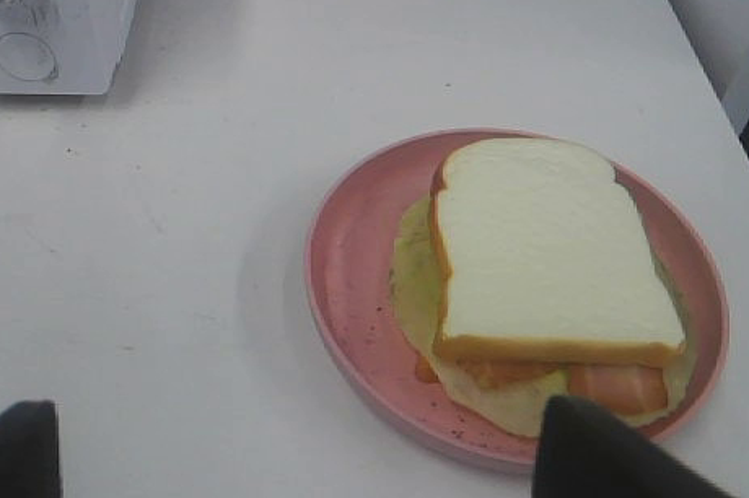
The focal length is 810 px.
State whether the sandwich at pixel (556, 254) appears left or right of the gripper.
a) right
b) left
a)
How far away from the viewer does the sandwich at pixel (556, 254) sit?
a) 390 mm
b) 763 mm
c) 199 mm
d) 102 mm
a)
